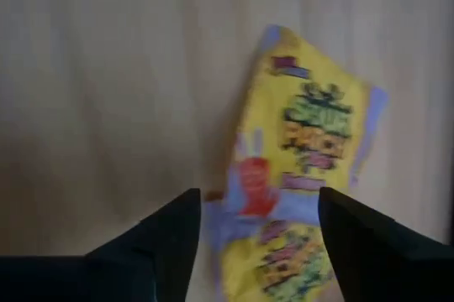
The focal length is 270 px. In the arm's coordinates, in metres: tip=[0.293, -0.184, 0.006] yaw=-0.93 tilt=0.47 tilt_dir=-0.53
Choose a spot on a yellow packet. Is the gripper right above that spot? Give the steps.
Yellow packet: pixel (301, 151)
Going straight down, the gripper lands at: (243, 192)
Offset right in the image ≈ 0.029 m
Offset up in the image ≈ 0.016 m
Image right, in the arm's axes = (cos(yaw), sin(yaw)) = (cos(-0.93), sin(-0.93)) = (0.598, -0.802)
Image up, in the arm's axes = (-sin(yaw), cos(yaw)) = (0.802, 0.598)
Move = offset right * image right + offset up * image up = 0.029 * (0.598, -0.802) + 0.016 * (0.802, 0.598) = (0.030, -0.014) m
Target = tip + move = (0.293, -0.184) + (0.030, -0.014) = (0.323, -0.198) m
Length of the move = sqrt(0.030^2 + (-0.014)^2) = 0.033 m
Lined up (within 0.02 m)? 0.033 >= 0.02, so no
